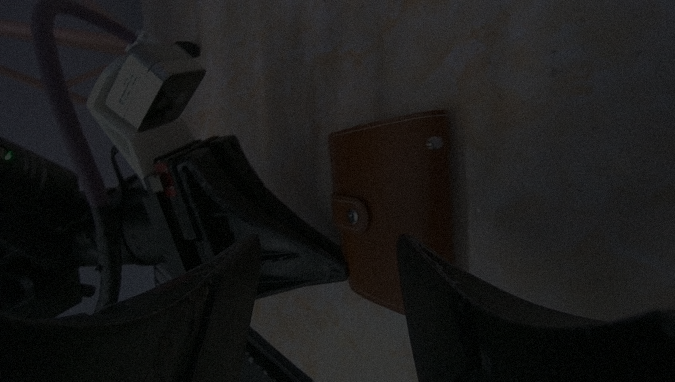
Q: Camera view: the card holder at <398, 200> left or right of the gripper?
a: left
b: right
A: b
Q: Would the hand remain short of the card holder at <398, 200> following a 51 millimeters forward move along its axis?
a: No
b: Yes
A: a
